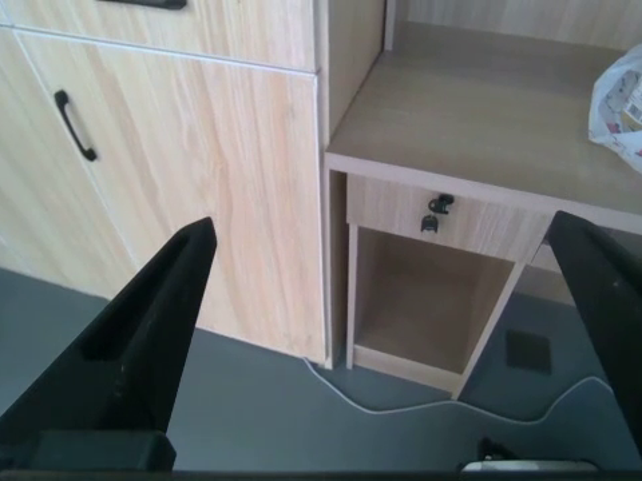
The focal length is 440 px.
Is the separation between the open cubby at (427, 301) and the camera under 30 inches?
no
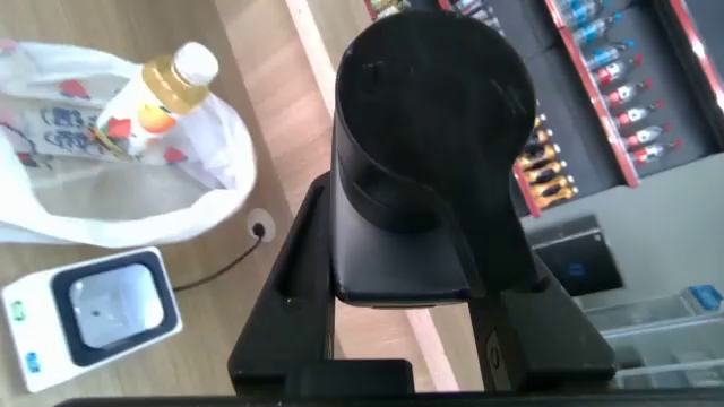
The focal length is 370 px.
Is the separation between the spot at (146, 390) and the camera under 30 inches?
yes
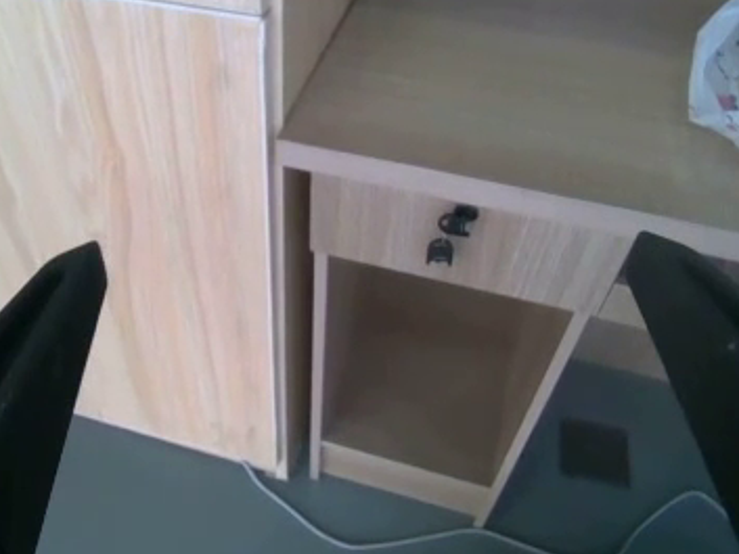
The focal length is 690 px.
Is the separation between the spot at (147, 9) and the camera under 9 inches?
no
